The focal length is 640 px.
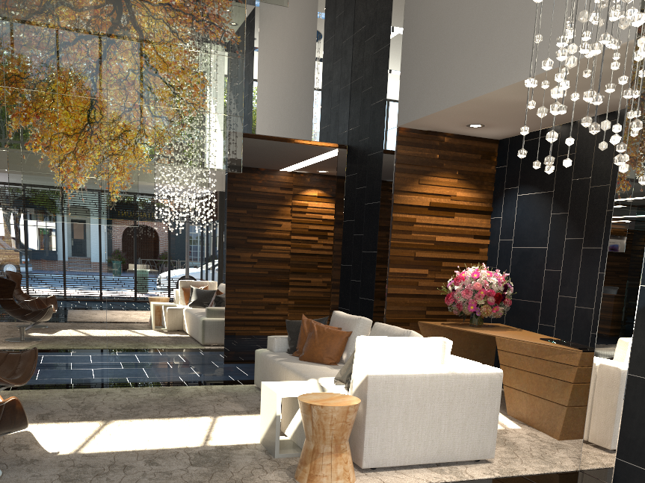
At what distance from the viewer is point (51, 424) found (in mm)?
4802

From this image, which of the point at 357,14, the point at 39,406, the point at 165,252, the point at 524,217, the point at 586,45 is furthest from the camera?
the point at 357,14

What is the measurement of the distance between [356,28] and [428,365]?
17.8 feet

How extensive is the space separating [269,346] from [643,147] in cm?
375

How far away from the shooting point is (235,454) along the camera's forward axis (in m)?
4.25

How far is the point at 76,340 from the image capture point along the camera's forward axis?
7412 mm

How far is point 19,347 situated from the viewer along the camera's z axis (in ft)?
23.6

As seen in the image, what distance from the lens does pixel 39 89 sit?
21.4ft

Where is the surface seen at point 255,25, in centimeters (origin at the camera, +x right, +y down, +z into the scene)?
(-77, -244, 823)

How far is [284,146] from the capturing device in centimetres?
900

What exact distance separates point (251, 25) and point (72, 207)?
3.14 metres

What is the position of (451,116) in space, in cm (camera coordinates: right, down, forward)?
(127, -119, 675)

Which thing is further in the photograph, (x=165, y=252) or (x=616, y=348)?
(x=165, y=252)

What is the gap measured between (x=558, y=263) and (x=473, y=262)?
125cm

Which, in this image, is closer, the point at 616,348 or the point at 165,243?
the point at 616,348

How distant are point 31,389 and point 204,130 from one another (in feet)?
10.3

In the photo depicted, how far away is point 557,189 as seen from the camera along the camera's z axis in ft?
22.2

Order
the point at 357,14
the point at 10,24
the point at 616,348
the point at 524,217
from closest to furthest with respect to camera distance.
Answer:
the point at 616,348
the point at 10,24
the point at 524,217
the point at 357,14

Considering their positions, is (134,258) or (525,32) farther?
(134,258)

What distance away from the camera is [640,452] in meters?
3.84

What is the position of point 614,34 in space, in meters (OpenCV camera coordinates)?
(1.87, -1.29, 4.53)

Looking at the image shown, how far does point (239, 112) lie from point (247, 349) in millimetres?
3621

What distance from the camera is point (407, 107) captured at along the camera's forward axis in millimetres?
7160
